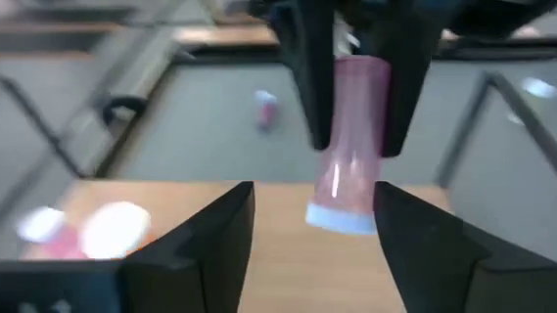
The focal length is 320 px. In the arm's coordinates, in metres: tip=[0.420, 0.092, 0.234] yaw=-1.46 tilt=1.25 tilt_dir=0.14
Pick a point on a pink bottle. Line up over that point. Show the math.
Pink bottle: pixel (340, 211)
Spot straight below the gripper: (315, 196)
Gap right in the picture ≈ 0.007 m
Gap up in the picture ≈ -0.006 m
Picture right, in the arm's axes = (cos(yaw), sin(yaw)) = (cos(-1.46), sin(-1.46)) = (0.111, -0.994)
Picture up, in the arm's axes = (-sin(yaw), cos(yaw)) = (0.994, 0.111)
Move = gap right · picture right + gap up · picture up = 0.007 · (0.111, -0.994) + (-0.006) · (0.994, 0.111) = (-0.005, -0.008) m
New position = tip + move = (0.420, 0.092) + (-0.005, -0.008) = (0.415, 0.084) m
Distance to move = √((-0.005)² + (-0.008)²) = 0.009 m
Already lined up (within 0.02 m)? 0.009 < 0.02, so yes
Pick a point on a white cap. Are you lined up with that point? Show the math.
White cap: pixel (116, 228)
Spot straight below the gripper: (315, 196)
Gap right in the picture ≈ -0.145 m
Gap up in the picture ≈ 0.066 m (measured parallel to the ground, though from here the point appears below the landing spot)
Picture right, in the arm's axes = (cos(yaw), sin(yaw)) = (cos(-1.46), sin(-1.46)) = (0.111, -0.994)
Picture up, in the arm's axes = (-sin(yaw), cos(yaw)) = (0.994, 0.111)
Move = gap right · picture right + gap up · picture up = -0.145 · (0.111, -0.994) + 0.066 · (0.994, 0.111) = (0.050, 0.151) m
New position = tip + move = (0.420, 0.092) + (0.050, 0.151) = (0.470, 0.243) m
Distance to move = √(0.050² + 0.151²) = 0.159 m
Lined up (within 0.02 m)? 0.159 ≥ 0.02, so no
